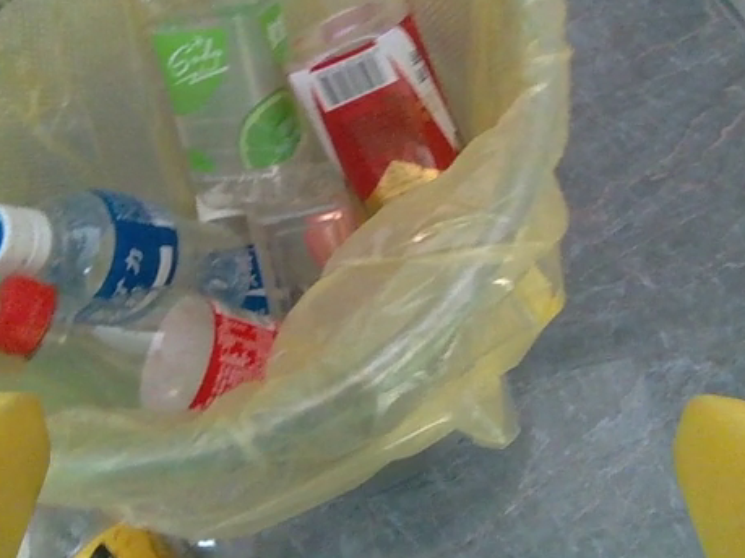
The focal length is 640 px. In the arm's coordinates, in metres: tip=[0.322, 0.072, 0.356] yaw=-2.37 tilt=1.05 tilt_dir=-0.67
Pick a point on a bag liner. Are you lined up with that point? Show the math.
Bag liner: pixel (482, 289)
Where the gripper would land if lowered straight down: (492, 554)
Error right in the picture ≈ 0.018 m
Error up in the picture ≈ 0.048 m
Picture right, in the arm's axes = (cos(yaw), sin(yaw)) = (cos(-2.37), sin(-2.37)) = (-0.717, -0.697)
Picture up, in the arm's axes = (-sin(yaw), cos(yaw)) = (0.697, -0.717)
Move = error right * picture right + error up * picture up = 0.018 * (-0.717, -0.697) + 0.048 * (0.697, -0.717) = (0.021, -0.047) m
New position = tip + move = (0.322, 0.072) + (0.021, -0.047) = (0.343, 0.025) m
Distance to move = sqrt(0.021^2 + (-0.047)^2) = 0.051 m
Lined up (within 0.02 m)? 0.051 >= 0.02, so no
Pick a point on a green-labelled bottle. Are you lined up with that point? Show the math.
Green-labelled bottle: pixel (215, 78)
Where the gripper would land if lowered straight down: (492, 554)
Error right in the picture ≈ -0.092 m
Error up in the picture ≈ 0.182 m
Picture right, in the arm's axes = (cos(yaw), sin(yaw)) = (cos(-2.37), sin(-2.37)) = (-0.717, -0.697)
Picture up, in the arm's axes = (-sin(yaw), cos(yaw)) = (0.697, -0.717)
Move = error right * picture right + error up * picture up = -0.092 * (-0.717, -0.697) + 0.182 * (0.697, -0.717) = (0.193, -0.066) m
New position = tip + move = (0.322, 0.072) + (0.193, -0.066) = (0.515, 0.006) m
Distance to move = sqrt(0.193^2 + (-0.066)^2) = 0.204 m
Lined up (within 0.02 m)? 0.204 >= 0.02, so no
